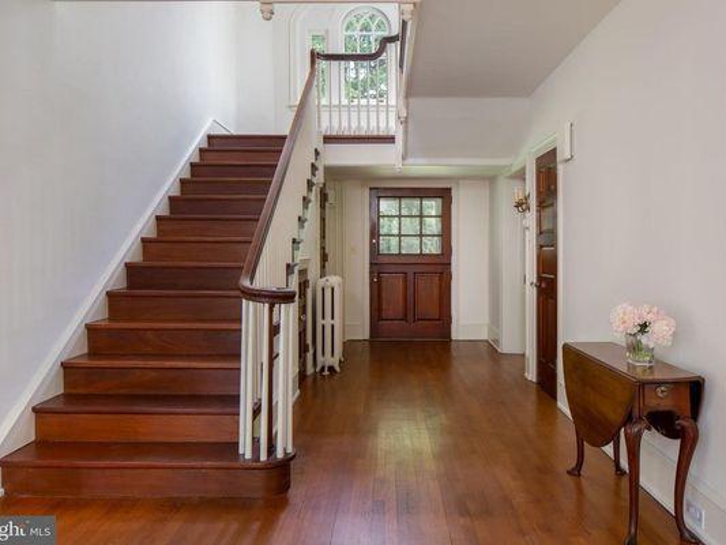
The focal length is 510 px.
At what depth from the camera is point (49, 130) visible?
2.67m

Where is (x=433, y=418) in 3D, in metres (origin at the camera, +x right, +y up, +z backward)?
(0.46, -0.96, -3.29)

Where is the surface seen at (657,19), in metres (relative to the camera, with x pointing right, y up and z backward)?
(1.30, 1.11, -2.20)

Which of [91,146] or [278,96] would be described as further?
[278,96]

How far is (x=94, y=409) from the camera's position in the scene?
248 cm

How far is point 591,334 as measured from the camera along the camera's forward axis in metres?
2.91

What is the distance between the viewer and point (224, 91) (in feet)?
18.6

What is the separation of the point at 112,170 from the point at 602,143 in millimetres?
2990

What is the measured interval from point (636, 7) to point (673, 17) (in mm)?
355

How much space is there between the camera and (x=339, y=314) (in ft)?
15.3

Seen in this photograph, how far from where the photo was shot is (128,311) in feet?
10.5

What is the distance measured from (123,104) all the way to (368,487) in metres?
2.90

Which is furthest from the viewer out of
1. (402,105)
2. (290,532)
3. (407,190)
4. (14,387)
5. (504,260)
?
(407,190)

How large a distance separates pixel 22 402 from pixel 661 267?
2.99m

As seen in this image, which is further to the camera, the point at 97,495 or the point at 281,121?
the point at 281,121

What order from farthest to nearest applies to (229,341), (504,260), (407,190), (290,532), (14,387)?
1. (407,190)
2. (504,260)
3. (229,341)
4. (14,387)
5. (290,532)

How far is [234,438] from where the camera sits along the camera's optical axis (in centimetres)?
247

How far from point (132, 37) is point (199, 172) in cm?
121

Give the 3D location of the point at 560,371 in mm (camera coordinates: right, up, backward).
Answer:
(1385, -692, -3514)

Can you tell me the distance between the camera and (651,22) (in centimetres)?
224

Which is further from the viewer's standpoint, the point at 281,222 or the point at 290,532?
the point at 281,222

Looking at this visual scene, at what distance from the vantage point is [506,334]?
5.35 m

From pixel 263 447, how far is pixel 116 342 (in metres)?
1.26
